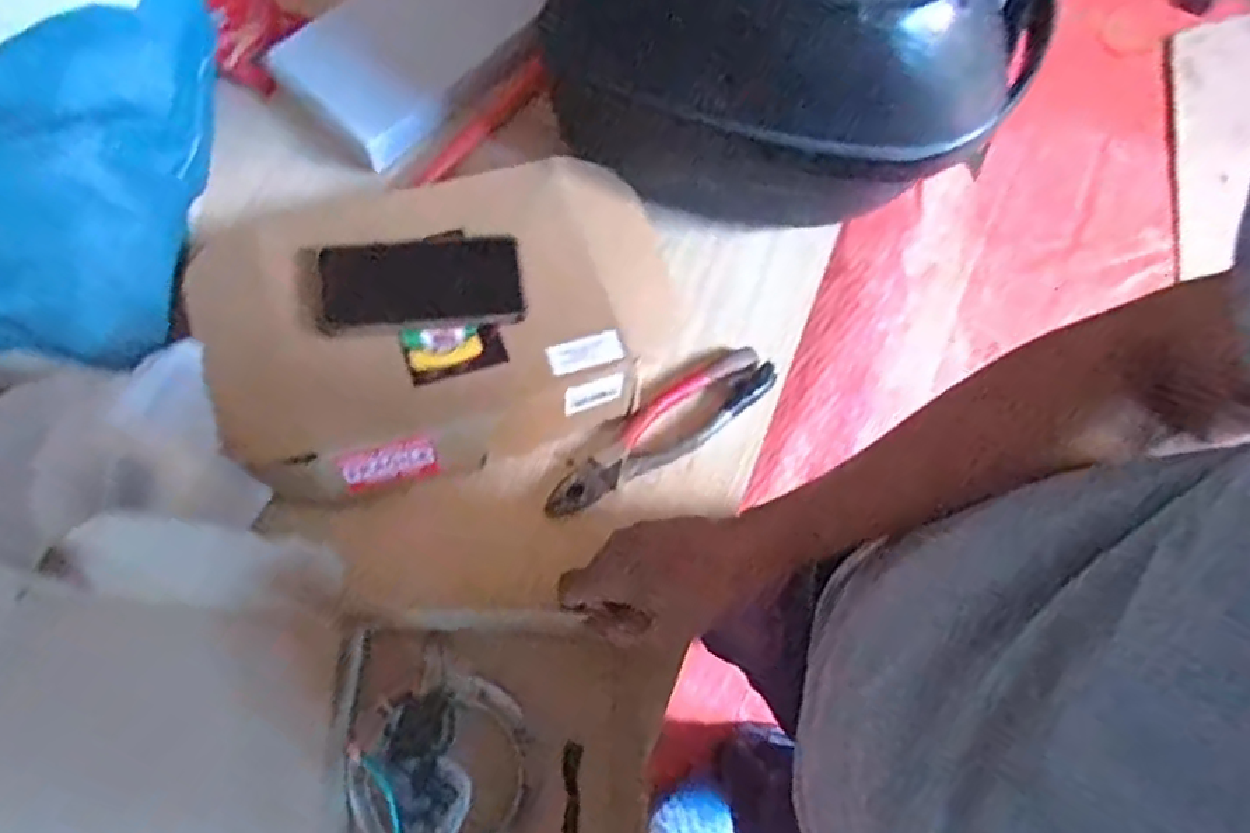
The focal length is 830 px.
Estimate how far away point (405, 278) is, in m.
0.655
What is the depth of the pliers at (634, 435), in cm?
70.7
